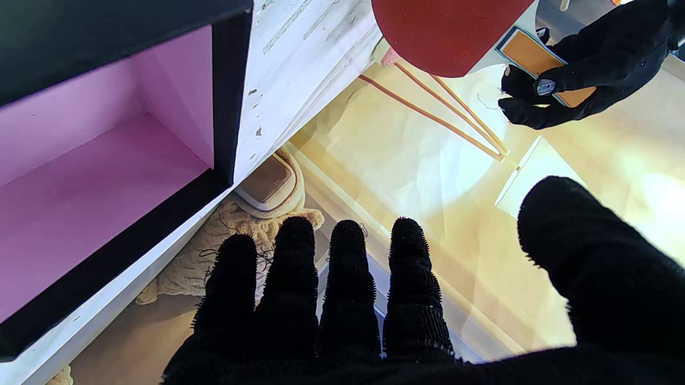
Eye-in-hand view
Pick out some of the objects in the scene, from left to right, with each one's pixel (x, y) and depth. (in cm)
- black and pink box: [120, 119], 17.6 cm
- beige fluffy blanket: [187, 274], 49.2 cm
- white wooden cabinet: [303, 53], 31.6 cm

